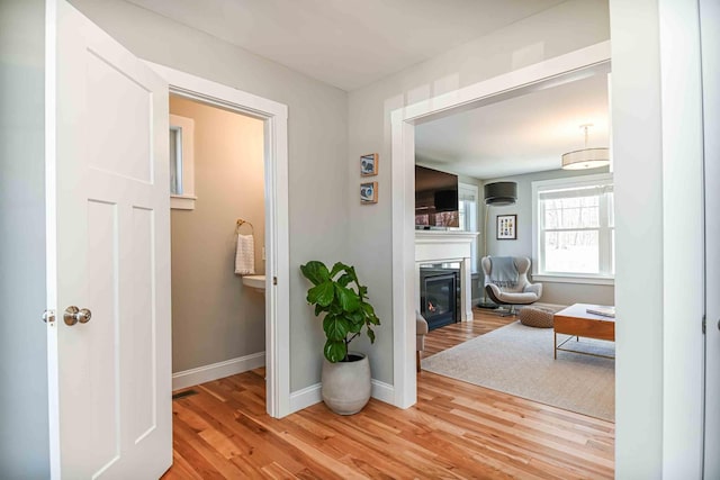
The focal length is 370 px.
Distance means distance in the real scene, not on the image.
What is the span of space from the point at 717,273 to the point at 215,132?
3300mm

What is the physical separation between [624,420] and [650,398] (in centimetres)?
13

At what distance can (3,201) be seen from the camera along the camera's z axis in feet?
4.75

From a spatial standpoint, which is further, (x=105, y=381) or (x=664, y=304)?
(x=105, y=381)

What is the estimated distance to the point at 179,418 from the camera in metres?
2.44

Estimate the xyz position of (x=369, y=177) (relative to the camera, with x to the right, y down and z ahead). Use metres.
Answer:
(0.07, -0.48, 2.79)

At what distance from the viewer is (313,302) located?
2.31 m

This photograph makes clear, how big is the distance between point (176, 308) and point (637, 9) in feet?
10.6

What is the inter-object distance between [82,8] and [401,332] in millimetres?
2504

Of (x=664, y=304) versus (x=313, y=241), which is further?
(x=313, y=241)

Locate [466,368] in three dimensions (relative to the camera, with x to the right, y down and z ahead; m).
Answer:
(0.99, 1.20, 3.45)

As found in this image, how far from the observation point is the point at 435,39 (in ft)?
7.32

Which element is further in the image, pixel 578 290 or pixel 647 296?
pixel 578 290

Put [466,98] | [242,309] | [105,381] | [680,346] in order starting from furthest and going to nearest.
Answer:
[242,309] → [466,98] → [105,381] → [680,346]

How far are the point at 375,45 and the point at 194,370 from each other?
2.79m

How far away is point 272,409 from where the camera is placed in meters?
2.49

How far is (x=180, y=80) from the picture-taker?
203 centimetres

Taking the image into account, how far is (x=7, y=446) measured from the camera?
4.76 ft

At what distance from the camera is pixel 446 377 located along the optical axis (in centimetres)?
323

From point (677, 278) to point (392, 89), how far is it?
2.08 m

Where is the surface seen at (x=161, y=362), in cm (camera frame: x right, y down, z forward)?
(-98, 61, 184)

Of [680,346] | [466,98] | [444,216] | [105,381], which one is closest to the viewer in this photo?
[680,346]

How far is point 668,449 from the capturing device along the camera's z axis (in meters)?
1.21
